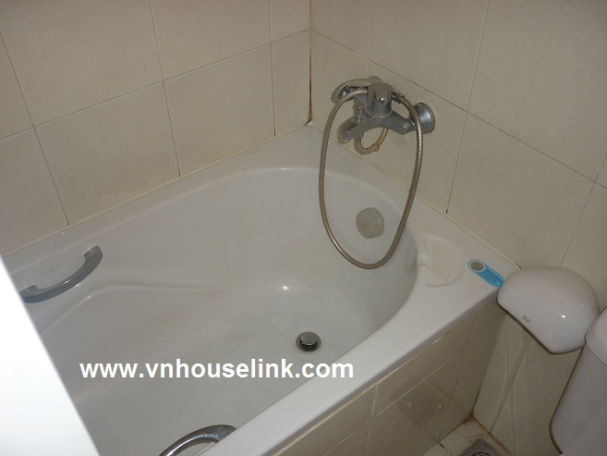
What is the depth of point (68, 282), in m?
1.308
